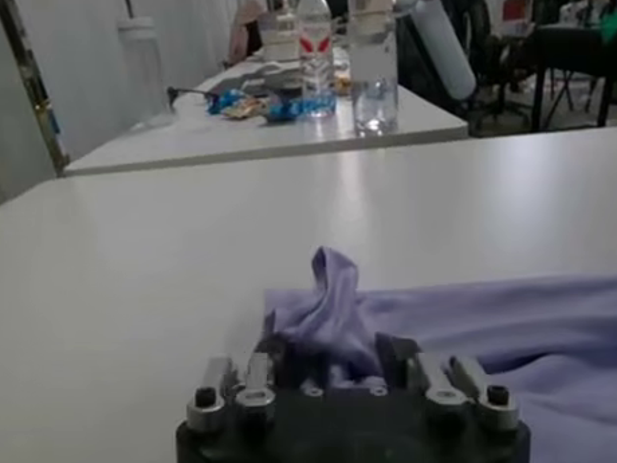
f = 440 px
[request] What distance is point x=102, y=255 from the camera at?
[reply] ~0.366 m
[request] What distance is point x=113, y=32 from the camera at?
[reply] ~2.478 m
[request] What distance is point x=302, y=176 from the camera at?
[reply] ~0.500 m
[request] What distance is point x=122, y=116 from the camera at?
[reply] ~2.487 m
